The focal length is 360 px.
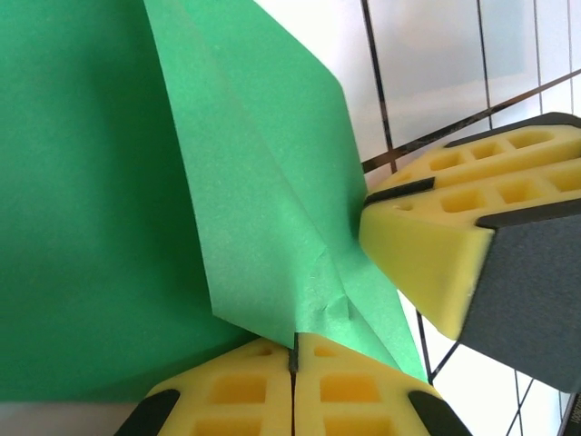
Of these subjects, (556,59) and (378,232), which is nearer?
(378,232)

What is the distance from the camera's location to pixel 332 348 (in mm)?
81

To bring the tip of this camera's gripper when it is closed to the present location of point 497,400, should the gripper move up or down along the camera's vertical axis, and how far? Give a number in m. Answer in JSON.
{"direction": "down", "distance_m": 0.074}

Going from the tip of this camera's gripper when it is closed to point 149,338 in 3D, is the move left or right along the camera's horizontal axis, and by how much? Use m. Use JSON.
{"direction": "left", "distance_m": 0.030}

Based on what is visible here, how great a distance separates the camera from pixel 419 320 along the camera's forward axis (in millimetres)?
149

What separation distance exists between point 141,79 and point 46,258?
38 mm

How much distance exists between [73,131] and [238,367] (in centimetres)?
5.4

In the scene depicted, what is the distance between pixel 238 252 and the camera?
0.075 meters

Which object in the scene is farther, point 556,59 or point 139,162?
point 556,59

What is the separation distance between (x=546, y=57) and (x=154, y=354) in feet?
1.060

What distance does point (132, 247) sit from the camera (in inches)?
2.78

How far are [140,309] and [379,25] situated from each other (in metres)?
0.118

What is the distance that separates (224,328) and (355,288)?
0.050 m

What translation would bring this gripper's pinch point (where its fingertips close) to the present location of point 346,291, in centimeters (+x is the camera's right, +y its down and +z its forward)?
(1.7, -1.2, 2.0)

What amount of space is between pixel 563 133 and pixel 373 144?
54mm

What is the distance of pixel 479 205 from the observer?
0.301ft

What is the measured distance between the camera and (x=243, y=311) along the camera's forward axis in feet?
0.252

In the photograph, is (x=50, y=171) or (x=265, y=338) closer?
(x=50, y=171)

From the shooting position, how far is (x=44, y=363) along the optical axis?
62 mm

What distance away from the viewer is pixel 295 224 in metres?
0.085

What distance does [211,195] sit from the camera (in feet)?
0.231

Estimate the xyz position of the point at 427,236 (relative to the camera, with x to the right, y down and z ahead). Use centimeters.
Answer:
(3.5, 0.4, 9.0)

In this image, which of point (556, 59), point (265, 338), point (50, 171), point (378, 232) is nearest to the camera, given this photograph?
point (50, 171)

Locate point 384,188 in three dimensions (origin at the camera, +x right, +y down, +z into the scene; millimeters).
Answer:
(30, -10, 112)

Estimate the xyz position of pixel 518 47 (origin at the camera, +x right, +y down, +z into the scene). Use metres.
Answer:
(0.144, -0.108, 0.222)

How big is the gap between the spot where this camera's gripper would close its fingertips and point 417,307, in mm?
37

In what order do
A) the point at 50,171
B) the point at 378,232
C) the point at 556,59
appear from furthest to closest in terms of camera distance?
the point at 556,59, the point at 378,232, the point at 50,171
